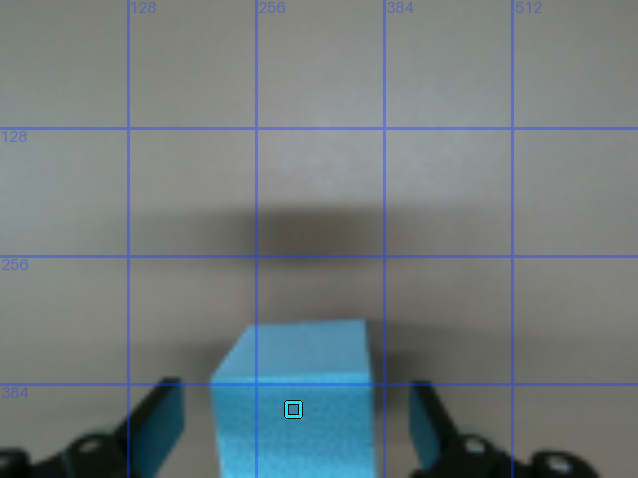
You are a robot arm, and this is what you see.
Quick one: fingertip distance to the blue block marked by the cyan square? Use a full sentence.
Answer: The gap from the gripper tips to the blue block marked by the cyan square is around 3.0 cm.
